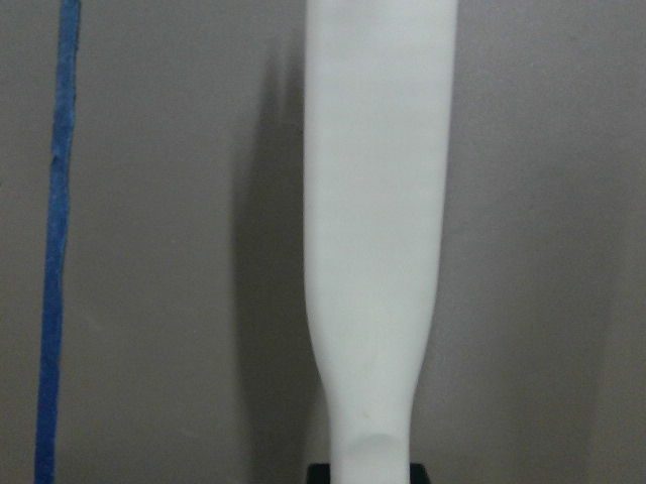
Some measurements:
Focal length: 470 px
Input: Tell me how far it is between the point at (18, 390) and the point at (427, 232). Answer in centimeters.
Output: 21.9
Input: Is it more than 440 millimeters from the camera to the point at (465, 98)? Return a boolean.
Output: False
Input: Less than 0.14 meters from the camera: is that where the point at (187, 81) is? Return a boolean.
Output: False
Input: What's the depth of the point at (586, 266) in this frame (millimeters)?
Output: 230
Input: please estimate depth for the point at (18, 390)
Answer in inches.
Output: 9.0
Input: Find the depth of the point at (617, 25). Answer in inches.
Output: 8.7
